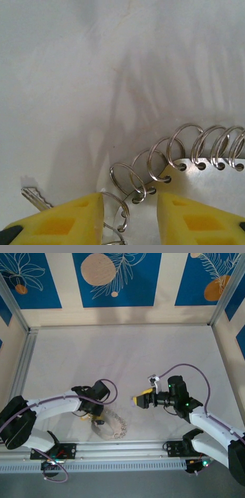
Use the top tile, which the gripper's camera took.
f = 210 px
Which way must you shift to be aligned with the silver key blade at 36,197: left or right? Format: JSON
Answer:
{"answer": "left"}
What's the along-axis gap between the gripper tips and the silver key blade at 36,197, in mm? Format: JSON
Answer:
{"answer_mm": 17}
